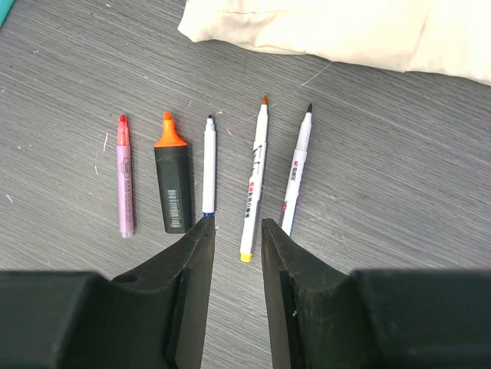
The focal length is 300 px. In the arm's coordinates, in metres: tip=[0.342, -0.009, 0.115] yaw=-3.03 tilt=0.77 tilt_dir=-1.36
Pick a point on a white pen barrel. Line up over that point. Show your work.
White pen barrel: at (210, 134)
Where the gripper would land: (249, 197)
Offset right in the image ≈ -0.032 m
Offset up in the image ≈ 0.051 m
Image right, in the arm's axes = (cos(yaw), sin(yaw)) = (cos(-3.03), sin(-3.03)) = (-0.994, -0.111)
Image up, in the arm's axes = (-sin(yaw), cos(yaw)) = (0.111, -0.994)
Move = offset right × image right + offset up × image up = -0.032 × (-0.994, -0.111) + 0.051 × (0.111, -0.994) = (0.037, -0.047) m
New position = tip + move = (0.342, -0.009) + (0.037, -0.047) = (0.379, -0.056) m
Length of the move = √(0.037² + (-0.047)²) = 0.060 m
Lined up before moving (within 0.02 m)? 0.060 ≥ 0.02, so no
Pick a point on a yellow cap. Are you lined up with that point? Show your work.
Yellow cap: at (246, 257)
Where the gripper would land: (249, 197)
Offset right in the image ≈ -0.003 m
Offset up in the image ≈ -0.051 m
Image right, in the arm's axes = (cos(yaw), sin(yaw)) = (cos(-3.03), sin(-3.03)) = (-0.994, -0.111)
Image up, in the arm's axes = (-sin(yaw), cos(yaw)) = (0.111, -0.994)
Move = offset right × image right + offset up × image up = -0.003 × (-0.994, -0.111) + (-0.051) × (0.111, -0.994) = (-0.003, 0.051) m
New position = tip + move = (0.342, -0.009) + (-0.003, 0.051) = (0.339, 0.042) m
Length of the move = √((-0.003)² + 0.051²) = 0.051 m
Lined up (within 0.02 m)? 0.051 ≥ 0.02, so no
